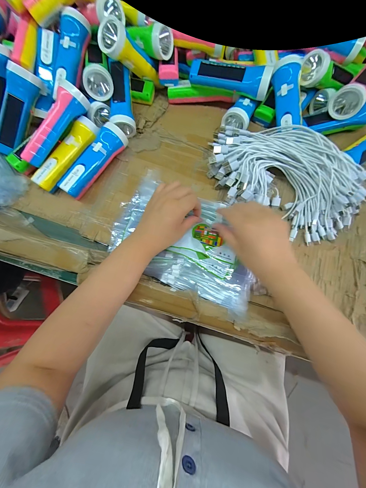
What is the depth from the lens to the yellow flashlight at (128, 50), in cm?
39.4
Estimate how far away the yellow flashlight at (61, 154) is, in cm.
38.6
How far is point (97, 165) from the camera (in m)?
0.36
